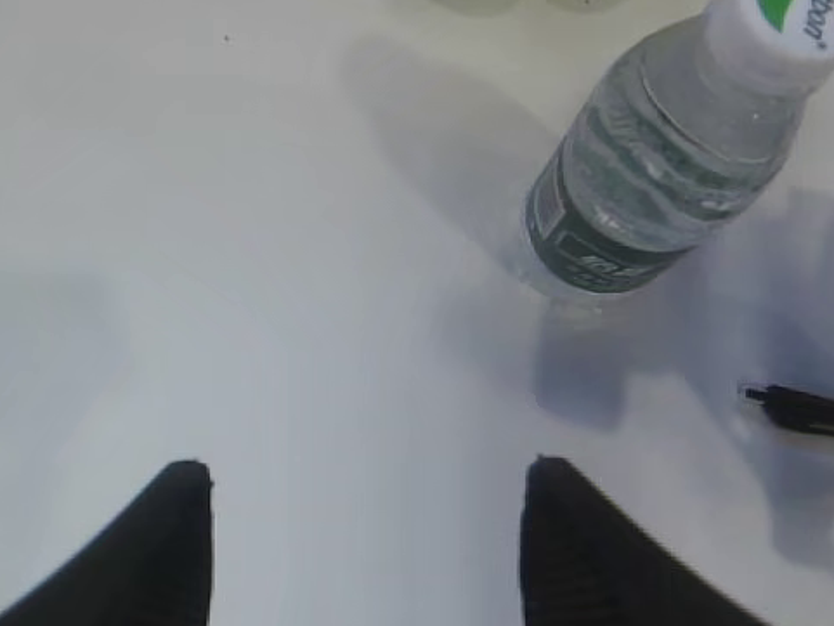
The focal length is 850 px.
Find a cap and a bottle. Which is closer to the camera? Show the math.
Cap: pixel (789, 19), depth ≈ 19.0 cm
Bottle: pixel (677, 141), depth ≈ 23.0 cm
Compare the depths: 19.0 < 23.0
Answer: cap
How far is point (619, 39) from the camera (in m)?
0.386
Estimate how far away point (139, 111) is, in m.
0.365
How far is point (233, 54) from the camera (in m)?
0.374
